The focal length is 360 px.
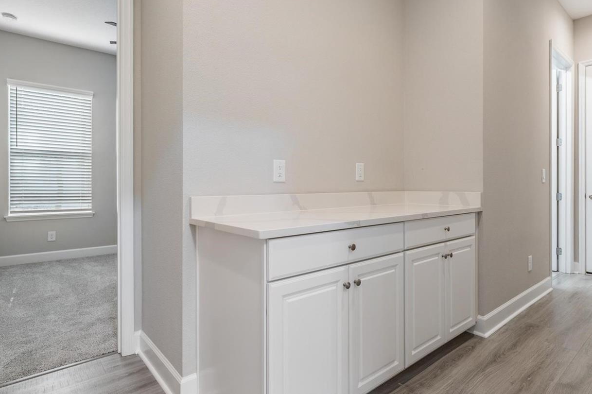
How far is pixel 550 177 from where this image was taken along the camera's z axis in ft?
10.5

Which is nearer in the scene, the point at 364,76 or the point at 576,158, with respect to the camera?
the point at 364,76

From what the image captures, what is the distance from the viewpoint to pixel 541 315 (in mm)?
2587

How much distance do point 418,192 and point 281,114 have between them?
1244 millimetres

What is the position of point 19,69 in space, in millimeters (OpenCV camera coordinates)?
(-3302, -1532, 4588)

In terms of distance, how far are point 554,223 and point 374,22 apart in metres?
3.14

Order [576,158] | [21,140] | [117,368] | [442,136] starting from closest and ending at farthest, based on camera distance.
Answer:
[117,368] < [442,136] < [576,158] < [21,140]

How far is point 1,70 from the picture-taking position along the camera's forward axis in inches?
176

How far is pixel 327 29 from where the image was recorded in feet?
7.04

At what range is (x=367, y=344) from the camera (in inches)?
60.9

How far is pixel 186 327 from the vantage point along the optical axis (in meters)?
1.70

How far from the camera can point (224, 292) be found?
1.49 metres

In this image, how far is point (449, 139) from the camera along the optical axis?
2.42 meters

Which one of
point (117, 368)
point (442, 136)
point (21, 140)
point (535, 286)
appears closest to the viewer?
point (117, 368)

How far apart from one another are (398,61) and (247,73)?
4.45ft

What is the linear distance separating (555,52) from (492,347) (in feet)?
9.47

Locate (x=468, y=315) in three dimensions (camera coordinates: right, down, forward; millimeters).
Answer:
(1082, 739, 2211)

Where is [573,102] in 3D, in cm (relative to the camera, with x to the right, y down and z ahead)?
(300, -102, 368)

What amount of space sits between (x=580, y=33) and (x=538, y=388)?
387 cm

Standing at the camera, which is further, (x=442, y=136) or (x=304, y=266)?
(x=442, y=136)

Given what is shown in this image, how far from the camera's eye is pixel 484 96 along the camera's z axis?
7.38 feet

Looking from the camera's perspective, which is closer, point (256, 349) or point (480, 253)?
point (256, 349)

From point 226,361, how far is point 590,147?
4.16 metres
